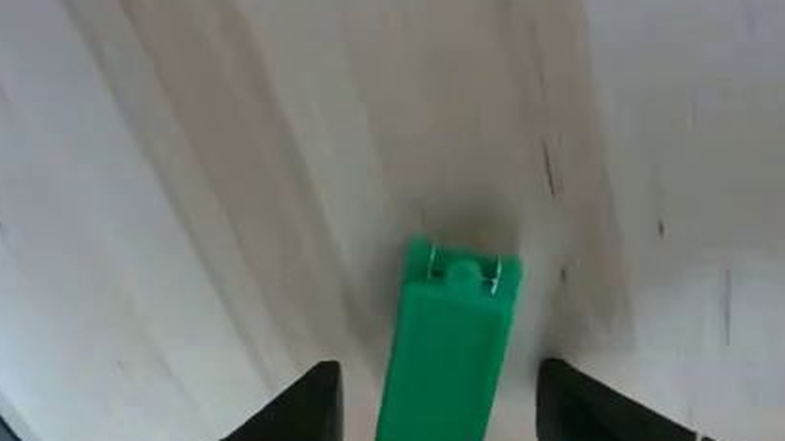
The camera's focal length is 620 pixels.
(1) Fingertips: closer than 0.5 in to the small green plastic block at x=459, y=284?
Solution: no
